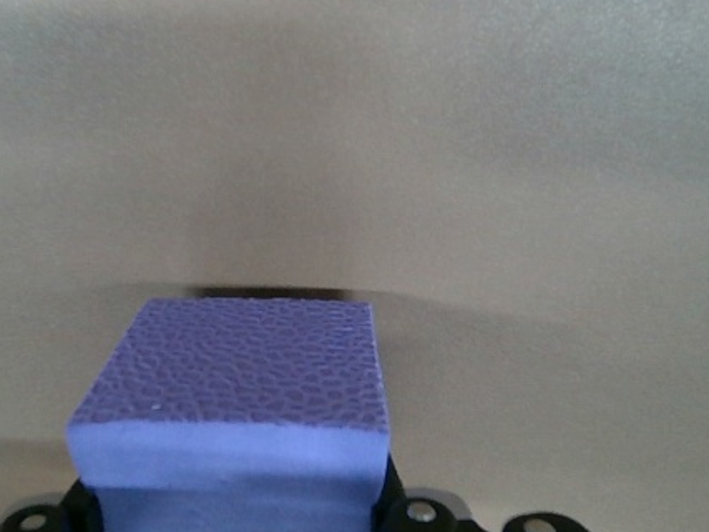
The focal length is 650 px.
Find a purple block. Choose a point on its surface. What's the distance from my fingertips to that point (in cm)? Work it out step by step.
Where the fingertips would meet: at (245, 453), depth ≈ 16.4 cm
Purple block: at (226, 436), depth ≈ 11.1 cm
Ahead = object depth − fingertip depth = 11.1 − 16.4 = -5.3 cm
Right of the fingertips ≈ 0.0 cm
Down from the fingertips ≈ -2.2 cm
Distance = √(ahead² + right² + down²) = √((-5.3)² + 0.0² + (-2.2)²) = 5.7 cm
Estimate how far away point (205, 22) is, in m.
0.167
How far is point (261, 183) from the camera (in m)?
0.177
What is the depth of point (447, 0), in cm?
16.1
